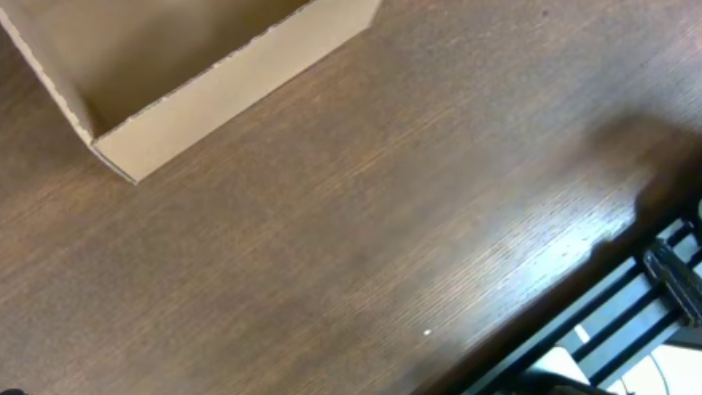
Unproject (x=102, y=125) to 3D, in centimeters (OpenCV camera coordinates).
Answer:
(-16.2, -4.8, 32.5)

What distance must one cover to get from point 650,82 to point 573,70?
0.060 m

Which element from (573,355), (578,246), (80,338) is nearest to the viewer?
(80,338)

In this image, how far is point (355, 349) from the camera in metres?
0.343

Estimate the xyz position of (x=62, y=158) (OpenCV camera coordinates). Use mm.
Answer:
(-187, -26, 319)

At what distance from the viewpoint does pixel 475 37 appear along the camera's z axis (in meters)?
0.387

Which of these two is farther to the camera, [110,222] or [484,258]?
[484,258]

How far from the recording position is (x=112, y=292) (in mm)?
316

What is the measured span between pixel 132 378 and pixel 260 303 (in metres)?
0.095

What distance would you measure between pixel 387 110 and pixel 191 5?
151 mm

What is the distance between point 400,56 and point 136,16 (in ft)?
0.598

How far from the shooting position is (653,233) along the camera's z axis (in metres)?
0.393

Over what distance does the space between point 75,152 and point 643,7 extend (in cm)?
42.1

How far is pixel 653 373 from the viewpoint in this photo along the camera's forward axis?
38.3cm

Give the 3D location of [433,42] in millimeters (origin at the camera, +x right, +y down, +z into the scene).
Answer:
(57, -109, 381)

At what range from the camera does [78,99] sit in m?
0.305

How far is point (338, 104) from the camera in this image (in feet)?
1.185

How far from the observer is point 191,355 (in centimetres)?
32.1

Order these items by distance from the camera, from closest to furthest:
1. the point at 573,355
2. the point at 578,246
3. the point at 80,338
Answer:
the point at 80,338
the point at 573,355
the point at 578,246

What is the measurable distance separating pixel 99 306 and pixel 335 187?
0.568ft

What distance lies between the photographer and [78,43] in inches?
13.01

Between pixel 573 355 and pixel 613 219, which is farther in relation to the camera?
pixel 613 219

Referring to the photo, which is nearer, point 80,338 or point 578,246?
point 80,338
